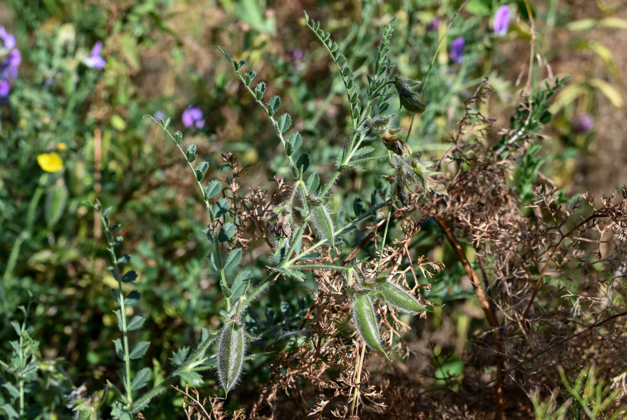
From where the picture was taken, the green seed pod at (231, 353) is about 24.9 cm away.
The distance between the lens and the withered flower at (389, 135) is 25.0 cm.
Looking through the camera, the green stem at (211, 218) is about 25.6 cm away.
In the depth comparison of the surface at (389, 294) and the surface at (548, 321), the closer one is the surface at (389, 294).
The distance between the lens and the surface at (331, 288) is 27.3 cm.
